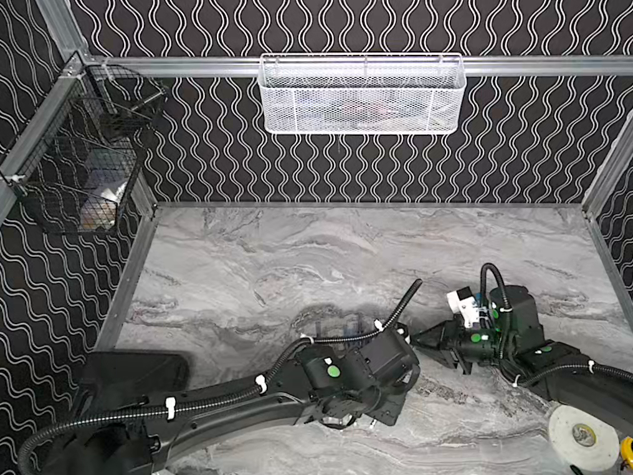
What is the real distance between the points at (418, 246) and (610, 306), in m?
0.446
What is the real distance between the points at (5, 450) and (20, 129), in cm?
53.2
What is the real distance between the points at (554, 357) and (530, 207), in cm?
69.6
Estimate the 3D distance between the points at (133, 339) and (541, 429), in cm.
83.7
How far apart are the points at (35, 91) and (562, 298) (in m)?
1.135
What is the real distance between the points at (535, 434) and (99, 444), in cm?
73.7
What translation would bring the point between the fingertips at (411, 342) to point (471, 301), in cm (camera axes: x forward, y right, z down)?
-1.2, 10.5, -7.6
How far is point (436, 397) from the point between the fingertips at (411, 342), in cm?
15.0
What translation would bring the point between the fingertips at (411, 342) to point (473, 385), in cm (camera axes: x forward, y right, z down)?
8.2, 13.4, 10.1
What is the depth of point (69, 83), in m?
0.892
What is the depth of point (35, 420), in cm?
82.5
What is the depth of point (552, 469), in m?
0.823
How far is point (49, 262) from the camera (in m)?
0.857
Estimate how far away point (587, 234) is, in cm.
117.8
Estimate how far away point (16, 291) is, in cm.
77.2
